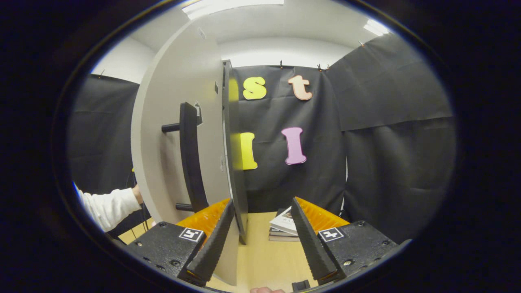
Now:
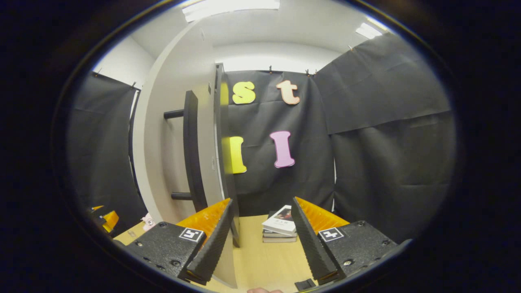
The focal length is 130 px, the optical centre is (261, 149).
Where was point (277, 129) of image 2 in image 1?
[289, 125]
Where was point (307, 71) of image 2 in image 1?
[318, 66]
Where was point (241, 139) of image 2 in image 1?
[252, 135]
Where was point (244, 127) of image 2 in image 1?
[255, 123]
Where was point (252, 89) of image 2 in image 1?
[263, 85]
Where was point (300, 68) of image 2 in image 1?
[311, 62]
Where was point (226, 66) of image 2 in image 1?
[234, 62]
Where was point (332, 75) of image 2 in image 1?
[344, 71]
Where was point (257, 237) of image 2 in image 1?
[264, 235]
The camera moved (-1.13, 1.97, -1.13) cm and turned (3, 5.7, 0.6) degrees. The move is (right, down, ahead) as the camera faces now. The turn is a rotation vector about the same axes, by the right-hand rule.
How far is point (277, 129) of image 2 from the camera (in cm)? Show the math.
In image 1: (289, 125)
Lens distortion: small
With the camera's turn undone = (289, 125) rotated by (-3, -5.7, -0.6) degrees = (275, 132)
Disparity in y = 132 - 129 = 3 px, too small to triangulate
Estimated depth: about 100.7 cm
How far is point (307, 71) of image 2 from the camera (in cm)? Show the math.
In image 1: (318, 66)
Lens distortion: too large to triangulate
Estimated depth: about 105.7 cm
